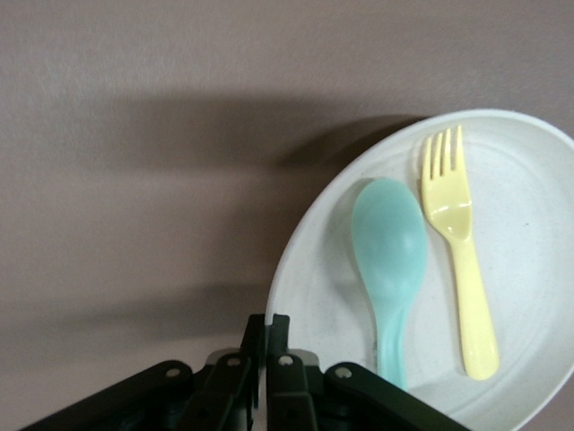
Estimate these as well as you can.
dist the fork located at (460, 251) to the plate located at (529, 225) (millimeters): 49
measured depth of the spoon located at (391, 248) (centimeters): 16.4
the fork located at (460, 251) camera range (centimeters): 19.1
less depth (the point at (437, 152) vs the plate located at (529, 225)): point at (437, 152)
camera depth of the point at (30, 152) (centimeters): 14.2
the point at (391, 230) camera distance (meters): 0.163
